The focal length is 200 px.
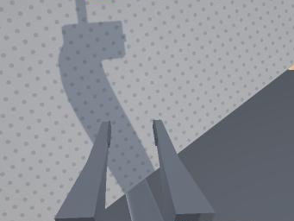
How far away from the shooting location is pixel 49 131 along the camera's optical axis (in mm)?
389

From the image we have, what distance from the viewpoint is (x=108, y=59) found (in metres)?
0.38

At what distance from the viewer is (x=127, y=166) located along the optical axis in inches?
17.88

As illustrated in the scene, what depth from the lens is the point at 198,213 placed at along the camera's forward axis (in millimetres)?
92

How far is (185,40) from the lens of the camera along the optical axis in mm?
414

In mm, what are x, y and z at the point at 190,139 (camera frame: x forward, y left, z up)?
(480, -98, -61)

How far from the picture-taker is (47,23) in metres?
0.33

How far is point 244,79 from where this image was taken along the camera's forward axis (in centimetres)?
47.9

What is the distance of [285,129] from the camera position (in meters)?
0.53

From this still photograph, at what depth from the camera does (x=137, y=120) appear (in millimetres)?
433

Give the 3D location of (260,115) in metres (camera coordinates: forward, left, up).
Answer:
(0.612, -0.325, -0.007)
